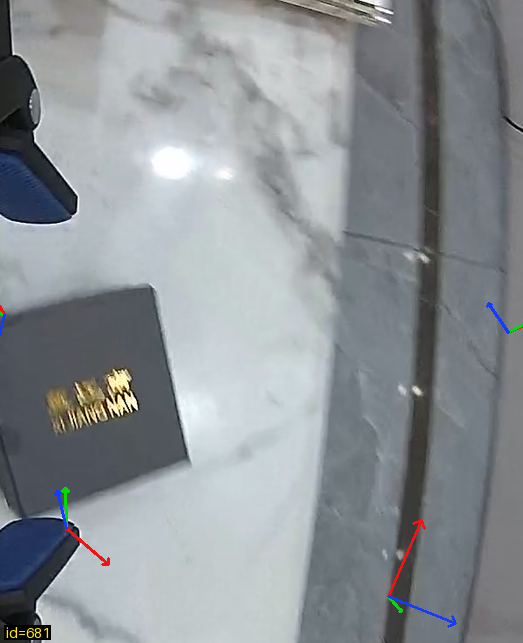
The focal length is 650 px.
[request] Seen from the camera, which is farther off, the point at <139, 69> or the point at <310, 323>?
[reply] point at <310, 323>
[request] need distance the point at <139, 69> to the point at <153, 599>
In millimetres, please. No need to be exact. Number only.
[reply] 249
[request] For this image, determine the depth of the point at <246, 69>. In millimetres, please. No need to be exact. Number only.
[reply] 315
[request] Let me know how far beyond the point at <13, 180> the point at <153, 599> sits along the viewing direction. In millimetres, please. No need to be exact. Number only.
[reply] 171
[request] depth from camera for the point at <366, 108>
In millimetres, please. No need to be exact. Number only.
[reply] 945
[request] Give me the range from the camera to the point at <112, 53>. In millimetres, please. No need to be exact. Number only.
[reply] 271
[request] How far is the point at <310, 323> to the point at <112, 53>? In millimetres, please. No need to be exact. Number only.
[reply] 168
